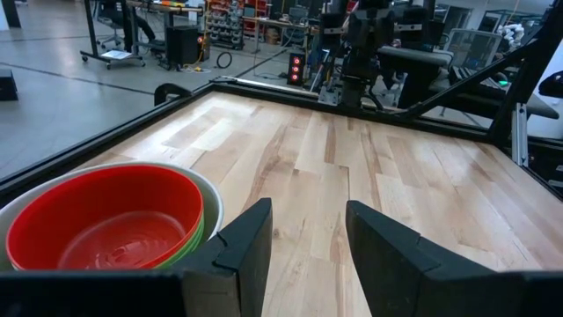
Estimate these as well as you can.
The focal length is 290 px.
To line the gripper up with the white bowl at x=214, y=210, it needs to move 2.6 in left.
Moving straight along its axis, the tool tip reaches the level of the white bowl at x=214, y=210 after 4.2 in.
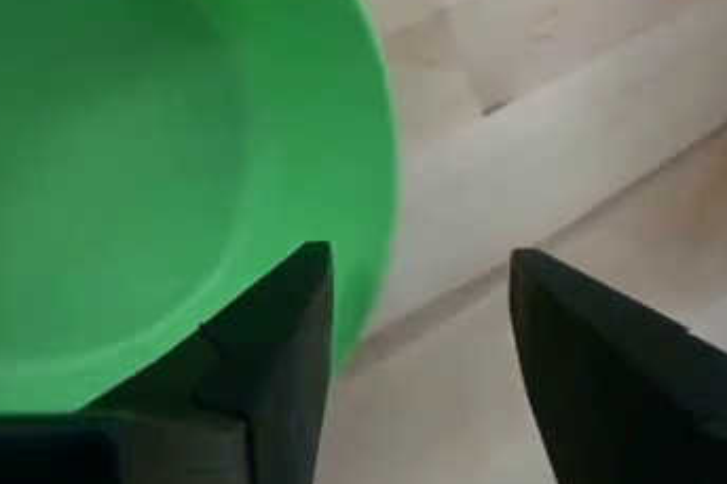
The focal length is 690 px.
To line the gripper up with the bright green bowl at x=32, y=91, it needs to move 3.0 in left.
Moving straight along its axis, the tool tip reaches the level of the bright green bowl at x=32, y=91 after 1.4 in.
